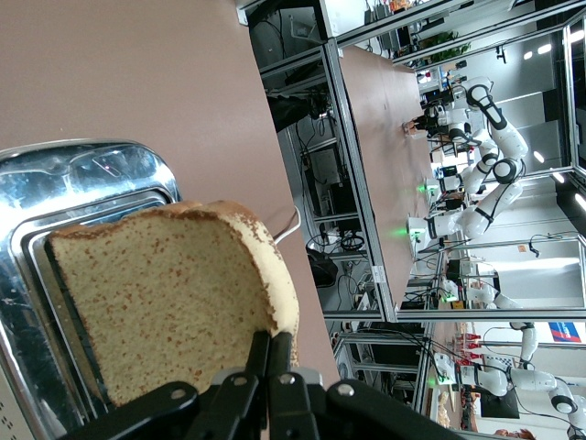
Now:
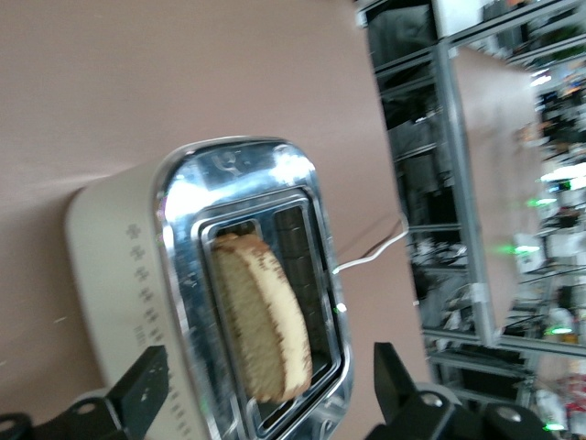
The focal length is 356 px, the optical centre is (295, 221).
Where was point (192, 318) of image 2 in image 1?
[16, 340]
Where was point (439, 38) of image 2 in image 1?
[328, 38]
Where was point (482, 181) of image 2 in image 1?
[374, 172]
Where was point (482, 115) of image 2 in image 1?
[370, 110]
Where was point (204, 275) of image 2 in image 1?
[33, 289]
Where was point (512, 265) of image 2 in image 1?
[408, 246]
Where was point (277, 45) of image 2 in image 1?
[149, 40]
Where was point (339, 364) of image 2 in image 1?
hidden
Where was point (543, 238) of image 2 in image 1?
[427, 220]
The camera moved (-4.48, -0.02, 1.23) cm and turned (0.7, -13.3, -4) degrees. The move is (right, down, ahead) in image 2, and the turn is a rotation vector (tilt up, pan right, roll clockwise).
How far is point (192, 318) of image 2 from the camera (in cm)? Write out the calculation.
In image 1: (16, 340)
Lens distortion: small
With the camera's turn undone = (16, 340) rotated by (-0.7, 13.3, 4) degrees = (124, 314)
Parallax in x = 124 - 192 = -68 px
Pixels from centre = 124 - 295 = -171 px
Depth = (focal length * move right - pixels from centre * move ahead) / parallax = (356 * (-4.48) - (-171) * 1.23) / (-68) = (-1594.88 - (-210.33)) / (-68) = -1384.55 / (-68) = 20.4 cm
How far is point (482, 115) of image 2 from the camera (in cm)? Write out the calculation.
In image 1: (370, 110)
Lens distortion: small
With the camera's turn undone = (370, 110) rotated by (-0.7, 13.3, 4) degrees = (470, 115)
Parallax in x = 470 - 482 = -12 px
Pixels from centre = 470 - 295 = 175 px
Depth = (focal length * move right - pixels from centre * move ahead) / parallax = (356 * (-4.48) - 175 * 1.23) / (-12) = (-1594.88 - 215.25) / (-12) = -1810.13 / (-12) = 150.8 cm
